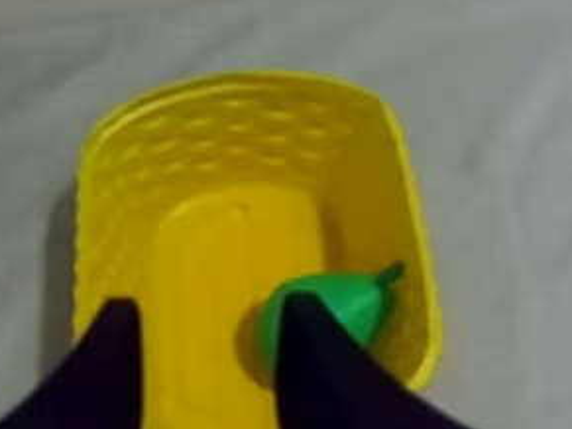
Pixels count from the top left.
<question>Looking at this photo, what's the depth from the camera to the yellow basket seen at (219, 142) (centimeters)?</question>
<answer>52.0 cm</answer>
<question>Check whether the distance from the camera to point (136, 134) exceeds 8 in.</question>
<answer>yes</answer>
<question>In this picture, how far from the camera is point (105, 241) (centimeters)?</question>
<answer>46.7 cm</answer>
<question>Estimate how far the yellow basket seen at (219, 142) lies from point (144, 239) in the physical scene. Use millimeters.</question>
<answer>85 mm</answer>
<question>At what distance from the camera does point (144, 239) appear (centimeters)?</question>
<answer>52.6 cm</answer>
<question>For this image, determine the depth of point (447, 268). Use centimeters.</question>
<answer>52.9 cm</answer>
